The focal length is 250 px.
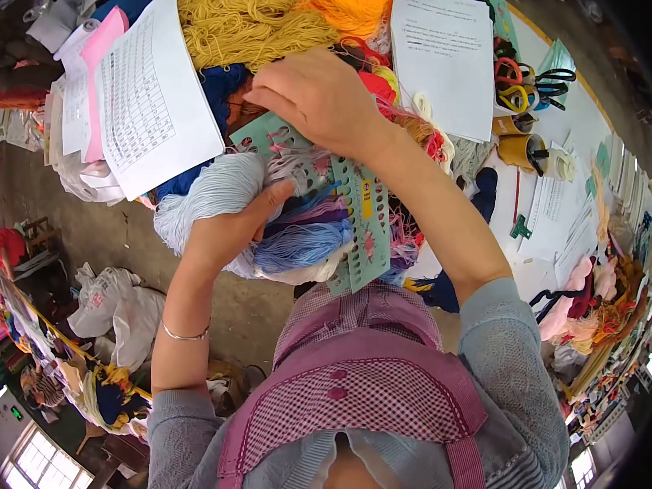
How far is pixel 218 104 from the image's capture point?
0.837ft

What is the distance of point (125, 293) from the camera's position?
1155mm

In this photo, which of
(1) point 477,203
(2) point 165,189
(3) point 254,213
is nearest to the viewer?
(3) point 254,213

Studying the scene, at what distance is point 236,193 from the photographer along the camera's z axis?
0.21m

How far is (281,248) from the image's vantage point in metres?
0.29

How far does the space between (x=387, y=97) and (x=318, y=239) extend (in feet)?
0.69

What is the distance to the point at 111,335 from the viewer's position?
44.77 inches

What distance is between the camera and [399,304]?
519mm

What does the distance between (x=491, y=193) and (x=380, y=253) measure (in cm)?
38.8

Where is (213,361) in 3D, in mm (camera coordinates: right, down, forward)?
(-807, 872, 1591)

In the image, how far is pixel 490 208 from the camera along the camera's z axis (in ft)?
1.73

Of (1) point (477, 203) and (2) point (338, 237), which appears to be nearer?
(2) point (338, 237)

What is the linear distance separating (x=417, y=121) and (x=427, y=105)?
0.09 m

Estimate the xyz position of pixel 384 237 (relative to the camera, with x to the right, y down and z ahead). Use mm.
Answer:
(85, -9, 359)

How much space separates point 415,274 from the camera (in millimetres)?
623

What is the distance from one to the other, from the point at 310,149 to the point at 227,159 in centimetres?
8.6

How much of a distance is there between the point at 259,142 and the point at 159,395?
0.35m

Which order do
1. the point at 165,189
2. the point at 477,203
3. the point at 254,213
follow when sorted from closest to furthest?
the point at 254,213 → the point at 165,189 → the point at 477,203

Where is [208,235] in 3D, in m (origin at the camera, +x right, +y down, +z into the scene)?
(-0.104, -0.009, 0.208)

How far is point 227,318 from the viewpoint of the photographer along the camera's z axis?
4.629 feet

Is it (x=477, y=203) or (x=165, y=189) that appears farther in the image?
(x=477, y=203)

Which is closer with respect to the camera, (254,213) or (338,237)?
(254,213)

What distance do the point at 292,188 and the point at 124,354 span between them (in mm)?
1316
